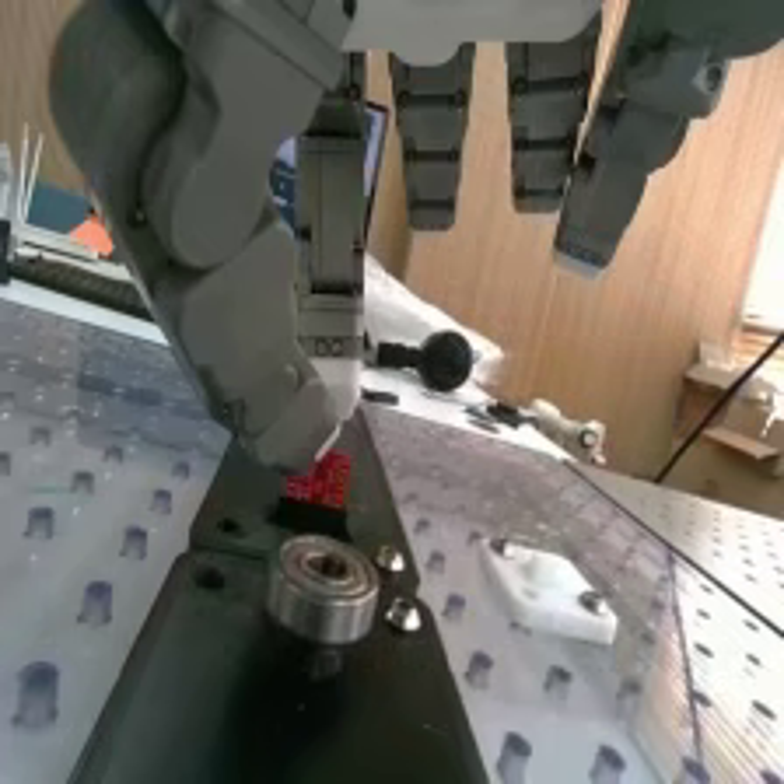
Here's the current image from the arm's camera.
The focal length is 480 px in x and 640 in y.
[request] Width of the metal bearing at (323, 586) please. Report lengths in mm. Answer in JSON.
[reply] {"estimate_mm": 21}
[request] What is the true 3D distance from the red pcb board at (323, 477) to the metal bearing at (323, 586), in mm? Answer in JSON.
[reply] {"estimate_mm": 59}
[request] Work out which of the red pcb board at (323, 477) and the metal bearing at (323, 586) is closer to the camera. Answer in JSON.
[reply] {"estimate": "metal bearing"}
